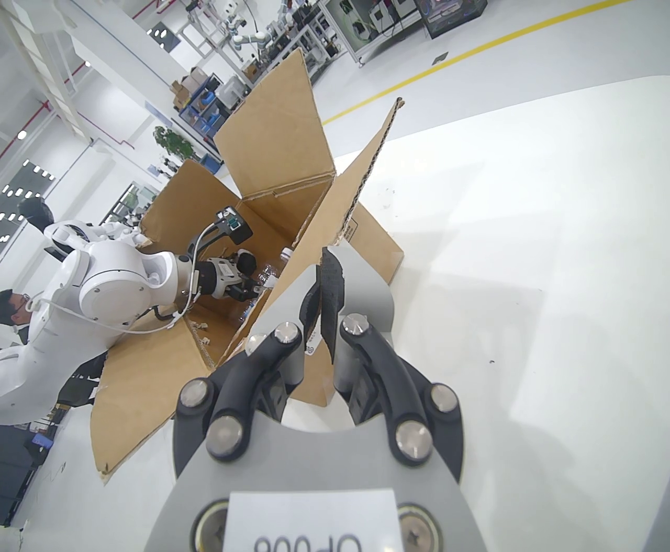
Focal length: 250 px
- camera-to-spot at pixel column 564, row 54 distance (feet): 3.6
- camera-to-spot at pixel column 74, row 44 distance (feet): 13.6
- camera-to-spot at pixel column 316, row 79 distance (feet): 15.3
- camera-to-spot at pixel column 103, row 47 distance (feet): 13.9
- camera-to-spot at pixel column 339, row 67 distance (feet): 12.9
